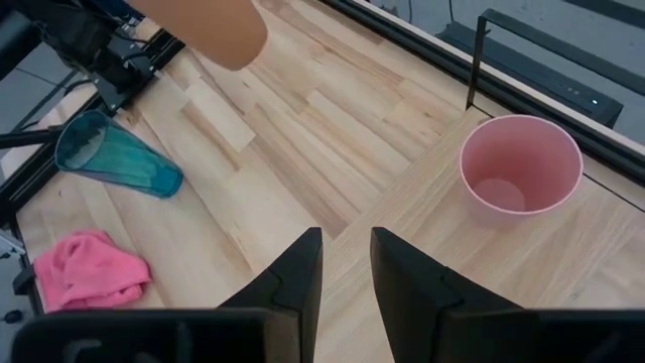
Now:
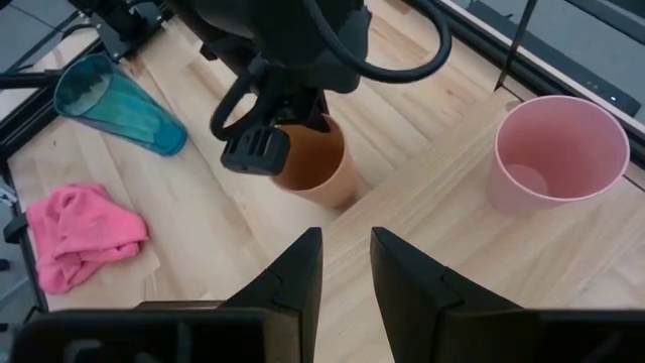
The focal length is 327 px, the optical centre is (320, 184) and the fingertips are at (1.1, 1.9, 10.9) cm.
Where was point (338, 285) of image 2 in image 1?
[337, 308]
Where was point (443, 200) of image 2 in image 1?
[428, 218]
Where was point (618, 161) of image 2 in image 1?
[575, 171]
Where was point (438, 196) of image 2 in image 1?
[423, 215]
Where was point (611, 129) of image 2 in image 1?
[565, 142]
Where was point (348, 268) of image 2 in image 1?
[346, 290]
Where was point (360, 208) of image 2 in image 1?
[351, 232]
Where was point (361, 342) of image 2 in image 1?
out of view
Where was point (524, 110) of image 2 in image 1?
[485, 129]
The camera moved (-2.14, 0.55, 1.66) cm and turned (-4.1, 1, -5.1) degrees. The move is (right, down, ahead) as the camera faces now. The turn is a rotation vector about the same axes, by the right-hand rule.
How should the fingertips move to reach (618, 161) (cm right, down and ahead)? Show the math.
In image 1: (575, 171)
Lens distortion: small
Without the rotation = (575, 171) rotated by (4.1, -1, 5.1) degrees = (568, 170)
Disparity in x = 568 - 618 = -50 px
Pixels from centre = 568 - 320 = 248 px
Depth = (focal length * move right - pixels from centre * move ahead) / disparity = (327 * (-2.14) - 248 * 1.66) / (-50) = (-699.78 - 411.68) / (-50) = -1111.46 / (-50) = 22.2 cm
Right of the camera: about 20.5 cm
Down from the camera: about -1.5 cm
From the fingertips = (right, down, depth) - fingertips = (20.5, -1.5, 22.2) - (1.1, 1.9, 10.9) = (19.4, -3.4, 11.3) cm
Would closing now pinch that exact spot? no
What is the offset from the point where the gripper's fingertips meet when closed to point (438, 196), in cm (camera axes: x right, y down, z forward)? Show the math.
In image 1: (423, 215)
Lens distortion: small
Without the rotation = (423, 215) rotated by (4.1, -1, 5.1) degrees = (414, 200)
Disparity in x = 414 - 438 = -24 px
Pixels from centre = 414 - 320 = 94 px
Depth = (focal length * move right - pixels from centre * move ahead) / disparity = (327 * (-2.14) - 94 * 1.66) / (-24) = (-699.78 - 156.04) / (-24) = -855.82 / (-24) = 35.7 cm
Right of the camera = (x - centre x) * depth / focal length = (438 - 320) * 35.7 / 327 = 12.9 cm
Down from the camera = (y - centre y) * depth / focal length = (196 - 184) * 35.7 / 327 = 1.3 cm
From the fingertips = (right, down, depth) - fingertips = (12.9, 1.3, 35.7) - (1.1, 1.9, 10.9) = (11.8, -0.6, 24.8) cm
Would closing now pinch that exact spot? no
